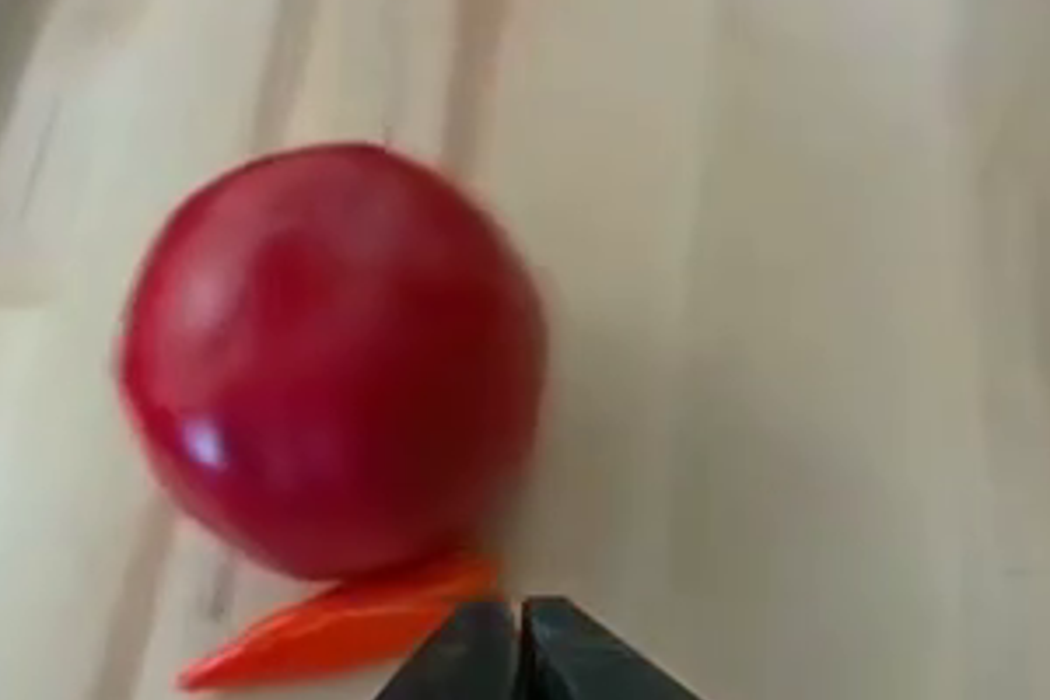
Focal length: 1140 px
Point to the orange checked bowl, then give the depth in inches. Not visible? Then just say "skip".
skip
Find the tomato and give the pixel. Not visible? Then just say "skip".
column 334, row 355
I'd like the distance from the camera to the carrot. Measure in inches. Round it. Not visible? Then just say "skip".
7 in.
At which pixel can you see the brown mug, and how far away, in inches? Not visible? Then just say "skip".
skip
